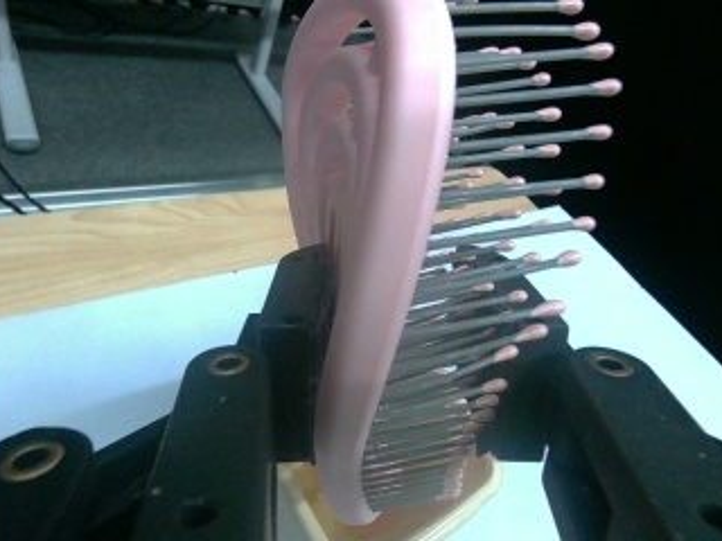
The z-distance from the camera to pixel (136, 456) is six centimetres.
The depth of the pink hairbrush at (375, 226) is six centimetres.
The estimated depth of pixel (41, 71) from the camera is one hundred thirty-six centimetres.
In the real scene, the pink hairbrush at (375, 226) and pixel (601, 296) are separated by forty-seven centimetres, point to point.
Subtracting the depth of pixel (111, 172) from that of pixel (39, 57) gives nineteen centimetres.
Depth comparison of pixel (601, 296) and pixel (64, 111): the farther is pixel (64, 111).
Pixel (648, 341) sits forty-five centimetres from the camera.
